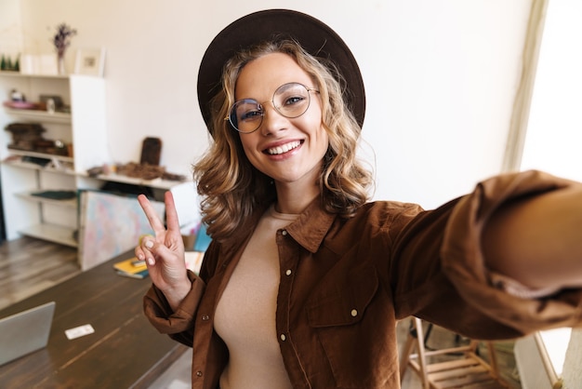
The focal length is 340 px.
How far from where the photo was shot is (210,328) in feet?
3.06

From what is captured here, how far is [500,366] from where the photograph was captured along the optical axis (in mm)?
2492

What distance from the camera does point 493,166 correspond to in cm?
256

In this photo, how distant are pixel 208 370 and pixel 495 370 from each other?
195 centimetres

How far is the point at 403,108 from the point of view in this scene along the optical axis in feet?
8.97

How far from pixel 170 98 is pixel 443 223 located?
3576 millimetres

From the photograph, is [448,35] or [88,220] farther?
[88,220]

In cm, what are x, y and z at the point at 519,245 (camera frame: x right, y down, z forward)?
(26, 6, 38)

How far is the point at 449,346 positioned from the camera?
8.83 ft

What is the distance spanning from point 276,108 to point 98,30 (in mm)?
3982

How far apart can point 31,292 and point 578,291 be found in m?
4.25

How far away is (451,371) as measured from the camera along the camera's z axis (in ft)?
6.97

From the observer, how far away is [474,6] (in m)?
2.40

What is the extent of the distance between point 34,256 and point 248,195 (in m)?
4.34

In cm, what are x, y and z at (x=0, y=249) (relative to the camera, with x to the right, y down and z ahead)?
(-367, 70, 427)

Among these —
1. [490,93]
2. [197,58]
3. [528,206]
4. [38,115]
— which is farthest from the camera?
[38,115]

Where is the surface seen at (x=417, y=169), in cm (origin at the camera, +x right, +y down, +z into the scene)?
(104, -20, 277)

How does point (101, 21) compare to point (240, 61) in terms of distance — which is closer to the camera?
point (240, 61)

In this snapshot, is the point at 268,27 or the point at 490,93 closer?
the point at 268,27

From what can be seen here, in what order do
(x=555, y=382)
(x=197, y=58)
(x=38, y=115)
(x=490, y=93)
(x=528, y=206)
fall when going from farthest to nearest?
1. (x=38, y=115)
2. (x=197, y=58)
3. (x=490, y=93)
4. (x=555, y=382)
5. (x=528, y=206)

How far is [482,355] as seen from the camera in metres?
2.64

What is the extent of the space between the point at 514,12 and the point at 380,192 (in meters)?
1.57

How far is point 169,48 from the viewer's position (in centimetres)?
349
